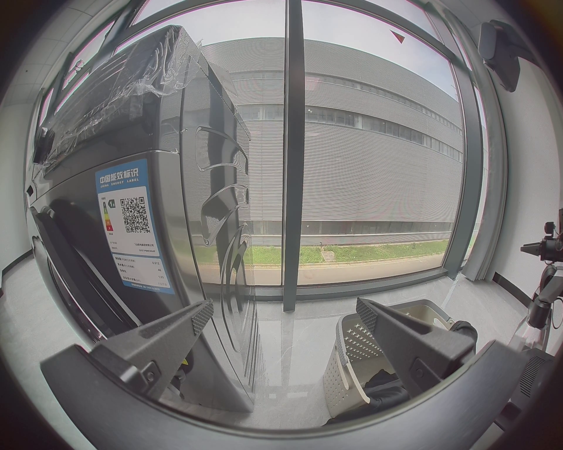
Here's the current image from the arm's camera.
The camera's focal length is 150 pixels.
Pixel (225, 242) lies at roughly 228 millimetres from the camera.
Pixel (300, 332) is at a depth of 648 millimetres.
The camera is separated from pixel (200, 144) by 134 millimetres.
The distance from the camera to pixel (256, 223) is 776 millimetres.
